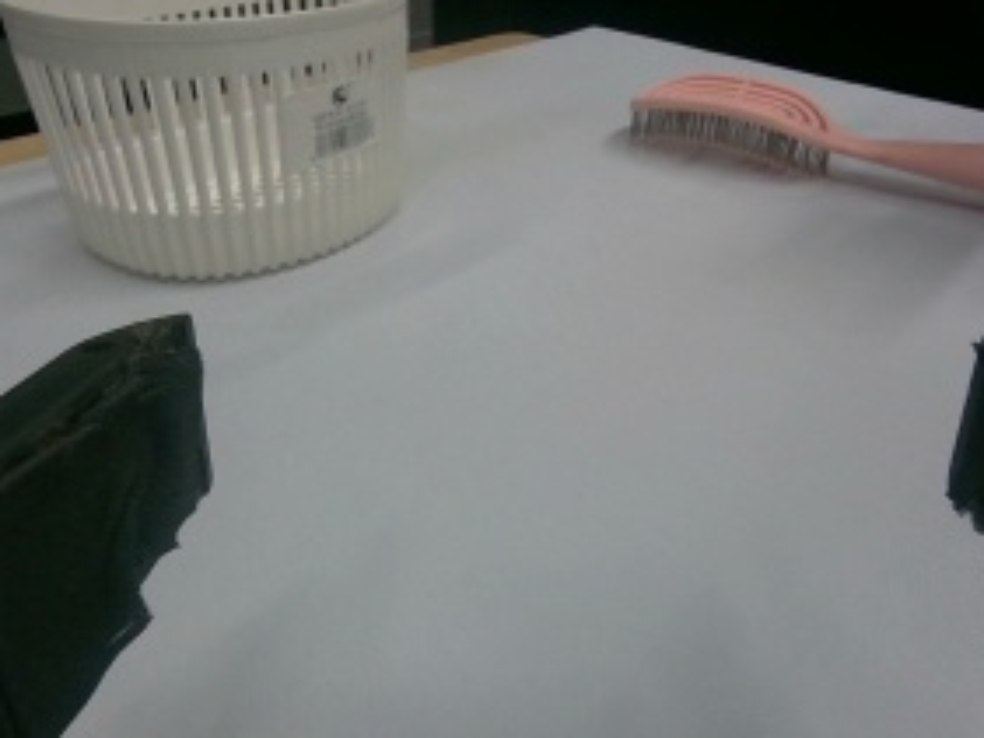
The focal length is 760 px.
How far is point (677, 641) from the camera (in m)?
0.18
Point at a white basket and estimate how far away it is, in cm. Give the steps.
Pixel: (211, 71)
Endpoints: (26, 89), (400, 89)
Apparent size = 400 - 26 = 374 px
True size ~ 13.8 cm
Depth = focal length * true size / apparent size = 760 * 13.8 / 374 = 28.0 cm
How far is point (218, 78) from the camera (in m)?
0.26
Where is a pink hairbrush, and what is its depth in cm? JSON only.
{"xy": [740, 117], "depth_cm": 43.0}
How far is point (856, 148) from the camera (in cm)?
41.9
